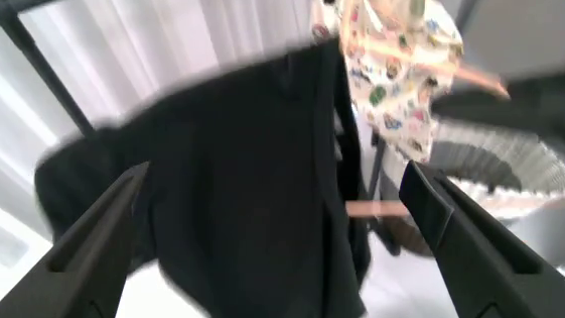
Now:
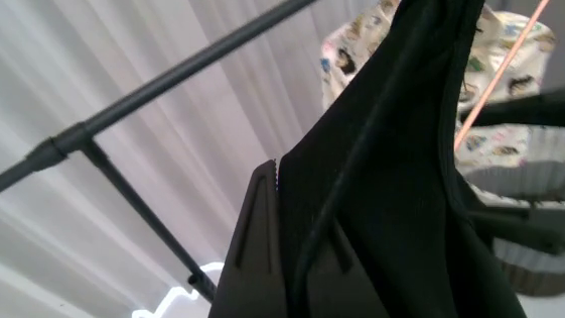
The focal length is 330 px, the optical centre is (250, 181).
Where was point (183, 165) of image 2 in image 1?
[131, 73]
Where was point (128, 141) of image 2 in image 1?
[71, 37]
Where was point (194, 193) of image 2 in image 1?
[140, 106]
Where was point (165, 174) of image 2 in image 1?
[110, 79]
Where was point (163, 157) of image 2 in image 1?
[109, 60]
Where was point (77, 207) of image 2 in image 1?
[5, 94]
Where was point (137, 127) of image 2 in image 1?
[83, 19]
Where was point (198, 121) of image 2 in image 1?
[153, 29]
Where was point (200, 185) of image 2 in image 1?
[147, 98]
